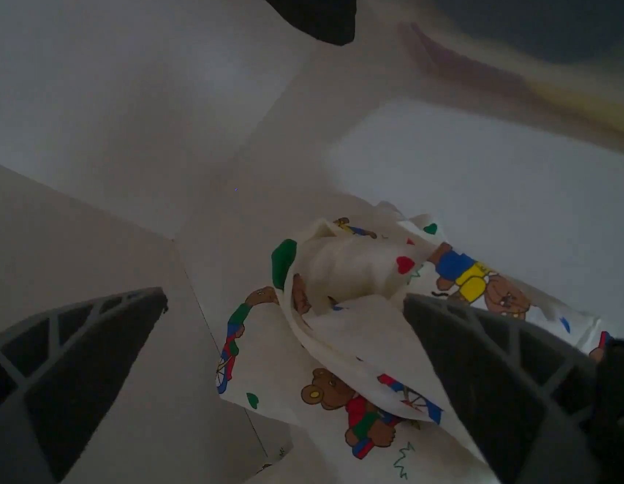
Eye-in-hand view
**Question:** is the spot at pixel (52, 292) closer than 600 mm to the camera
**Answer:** yep

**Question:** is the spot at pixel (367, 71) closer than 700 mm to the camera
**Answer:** yep

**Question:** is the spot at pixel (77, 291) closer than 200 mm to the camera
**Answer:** nope

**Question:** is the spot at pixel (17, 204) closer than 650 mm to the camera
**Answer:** yep

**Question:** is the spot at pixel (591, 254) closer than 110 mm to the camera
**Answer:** nope

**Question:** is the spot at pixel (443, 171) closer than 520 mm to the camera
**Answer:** yep

